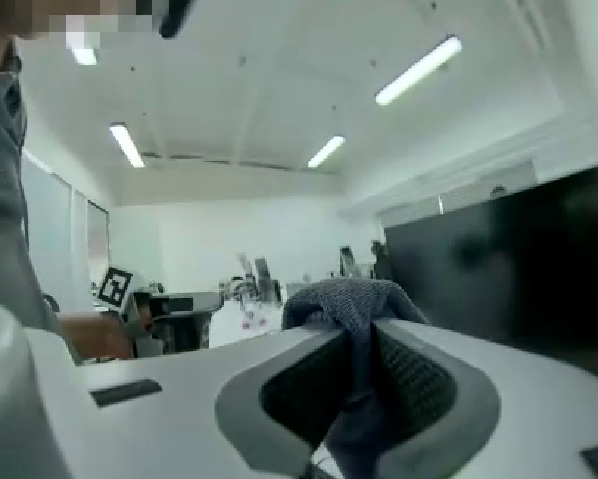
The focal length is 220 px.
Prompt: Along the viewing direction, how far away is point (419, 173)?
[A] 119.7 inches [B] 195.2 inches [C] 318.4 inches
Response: A

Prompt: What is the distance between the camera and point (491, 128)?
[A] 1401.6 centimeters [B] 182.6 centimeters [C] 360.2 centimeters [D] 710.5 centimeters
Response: B

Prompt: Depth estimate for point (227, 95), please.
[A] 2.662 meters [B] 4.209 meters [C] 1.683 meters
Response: A

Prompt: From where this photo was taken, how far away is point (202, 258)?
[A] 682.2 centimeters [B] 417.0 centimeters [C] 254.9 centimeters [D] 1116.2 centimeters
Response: B

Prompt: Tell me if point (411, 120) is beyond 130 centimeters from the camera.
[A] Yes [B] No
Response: A

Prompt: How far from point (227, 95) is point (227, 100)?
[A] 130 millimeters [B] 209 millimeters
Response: A

